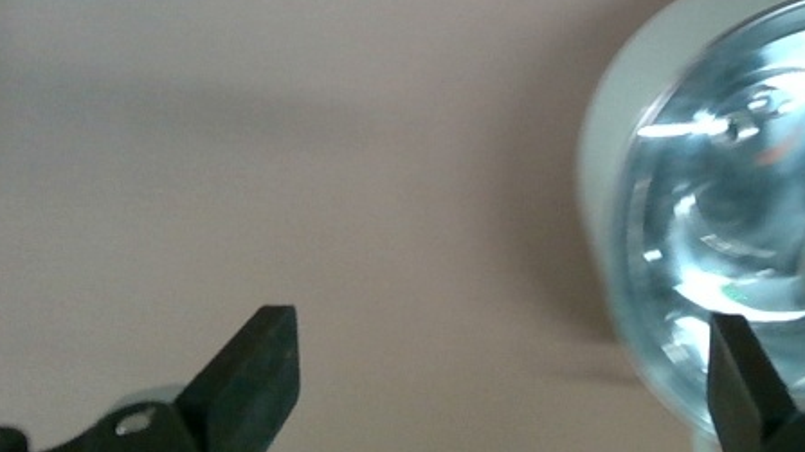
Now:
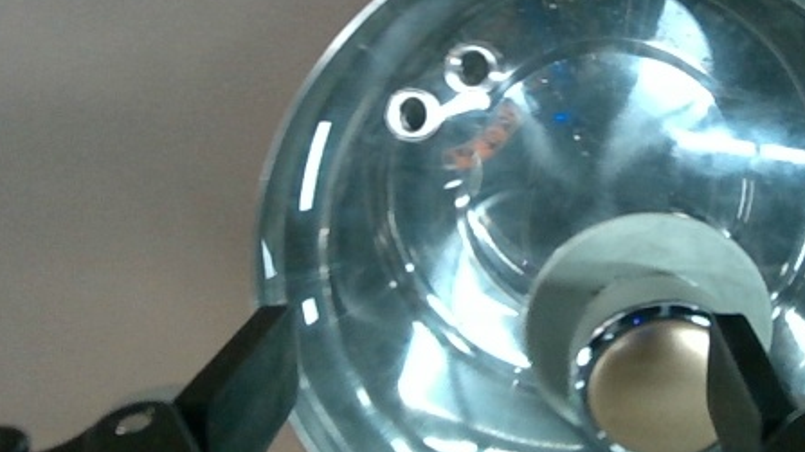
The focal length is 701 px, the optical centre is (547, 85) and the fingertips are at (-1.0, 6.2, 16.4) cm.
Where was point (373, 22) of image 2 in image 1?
[699, 64]
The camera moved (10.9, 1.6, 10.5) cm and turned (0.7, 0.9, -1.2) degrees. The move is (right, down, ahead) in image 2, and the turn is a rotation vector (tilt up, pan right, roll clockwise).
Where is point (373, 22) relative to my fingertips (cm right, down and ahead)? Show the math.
In image 1: (699, 64)
Lens distortion: small
Corrected for the turn = (699, 64) rotated by (-0.7, -0.9, 1.2) degrees = (688, 76)
Shift in x = 688 - 373 = 315 px
Pixels from centre = 688 - 547 = 141 px
Depth = (focal length * move right - pixels from centre * move ahead) / shift = (701 * 10.9 - 141 * 10.5) / 315 = (7640.9 - 1480.5) / 315 = 6160.4 / 315 = 19.6 cm
Right of the camera = (x - centre x) * depth / focal length = (373 - 547) * 19.6 / 701 = -4.9 cm
Down from the camera = (y - centre y) * depth / focal length = (22 - 85) * 19.6 / 701 = -1.8 cm
Offset = (right, down, depth) - fingertips = (-4.9, -1.8, 19.6) - (-1.0, 6.2, 16.4) = (-3.9, -8.0, 3.2) cm
Between the fingers? no
